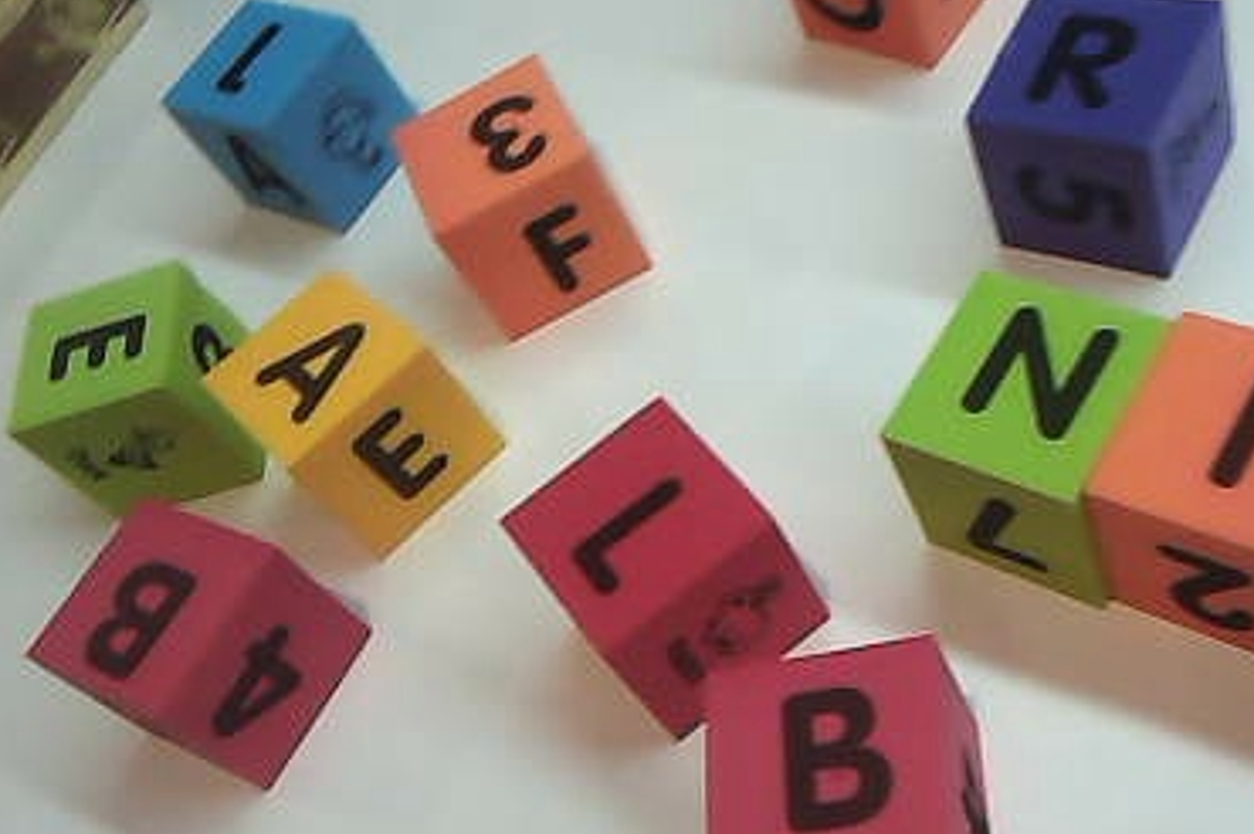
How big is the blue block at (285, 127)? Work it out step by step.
Physical span ≈ 6.8 cm
Edges: (235, 183), (364, 40)
Span in pixels = sqrt((364 - 235)^2 + (183 - 40)^2) = 193 px
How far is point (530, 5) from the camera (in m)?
0.558
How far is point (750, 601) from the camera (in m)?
0.365
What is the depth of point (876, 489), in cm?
40.4
